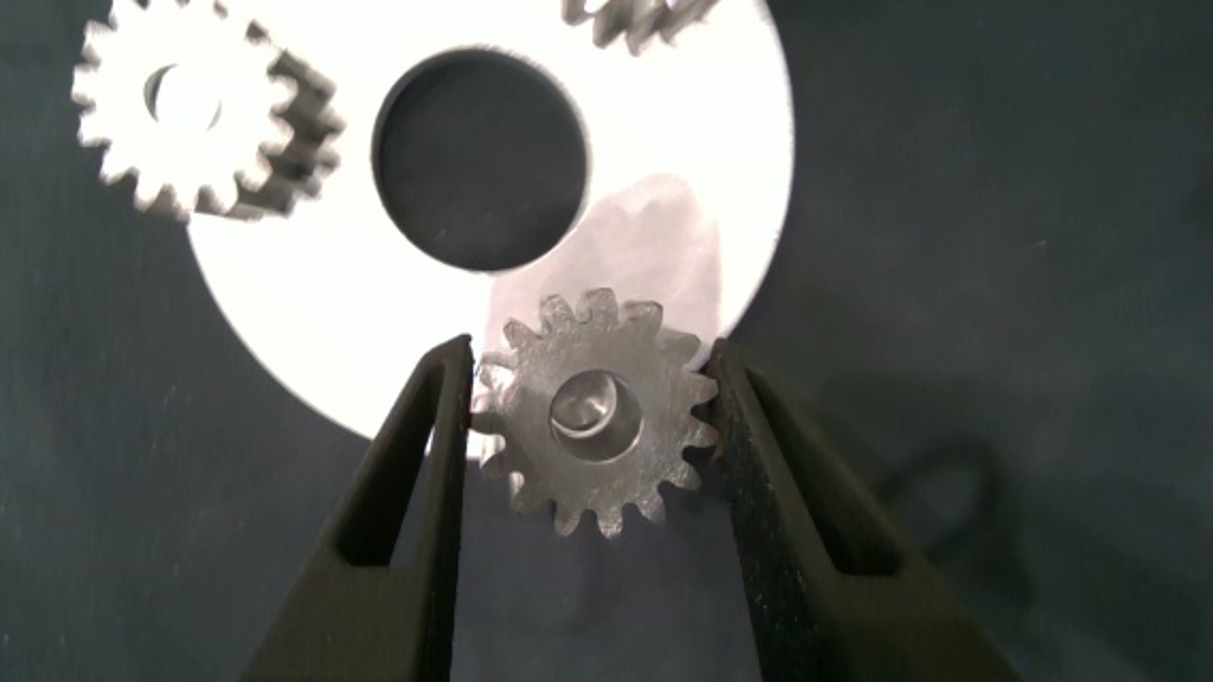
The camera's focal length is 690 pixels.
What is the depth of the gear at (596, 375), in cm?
11.3
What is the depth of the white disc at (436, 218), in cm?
16.1
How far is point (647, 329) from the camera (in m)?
0.109
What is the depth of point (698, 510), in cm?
17.8
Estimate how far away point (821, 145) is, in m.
0.164
